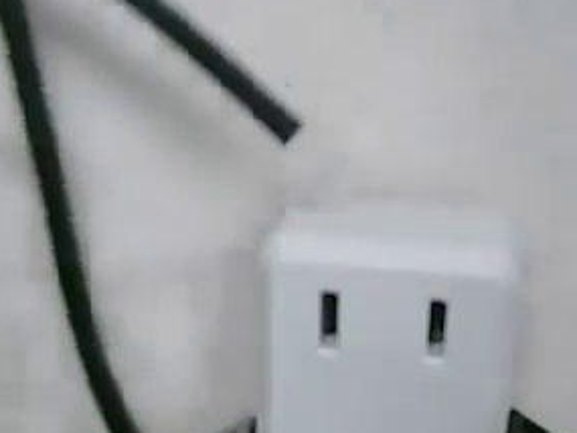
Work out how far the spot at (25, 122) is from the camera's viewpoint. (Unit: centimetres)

11.6 centimetres.

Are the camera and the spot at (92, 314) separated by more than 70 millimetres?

Yes.

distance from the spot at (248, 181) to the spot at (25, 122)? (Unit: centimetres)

2.8 centimetres.

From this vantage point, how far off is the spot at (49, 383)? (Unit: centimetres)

12.7 centimetres.

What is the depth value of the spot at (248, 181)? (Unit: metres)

0.116 metres.

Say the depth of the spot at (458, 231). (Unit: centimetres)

10.4 centimetres.

